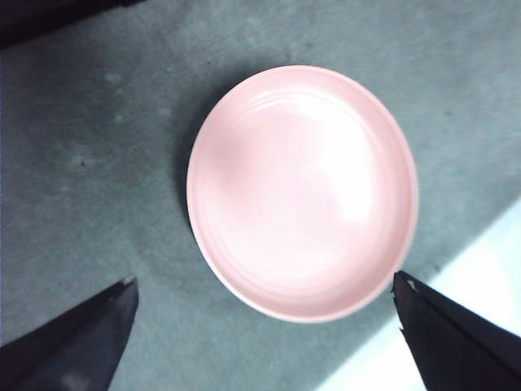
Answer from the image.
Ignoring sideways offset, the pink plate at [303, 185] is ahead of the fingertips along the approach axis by 0.20 m.
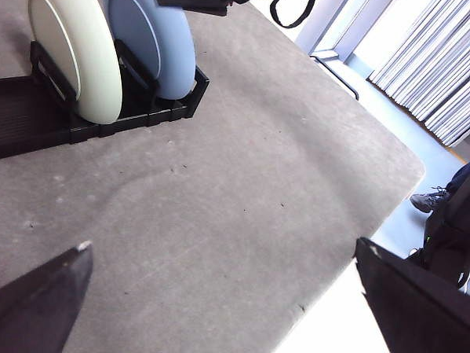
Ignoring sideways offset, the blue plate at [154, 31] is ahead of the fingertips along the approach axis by 0.36 m.
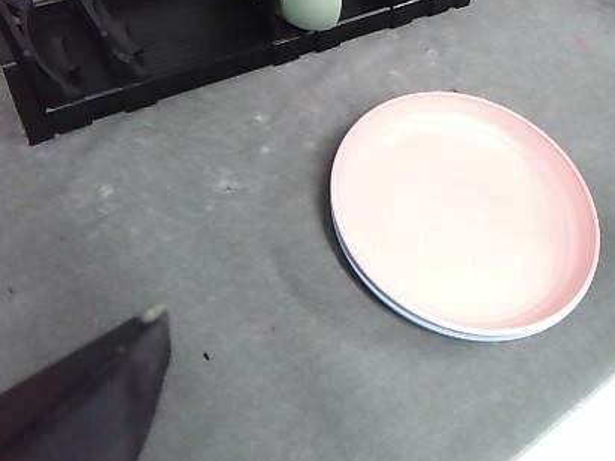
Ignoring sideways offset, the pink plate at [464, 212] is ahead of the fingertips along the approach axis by 0.36 m.
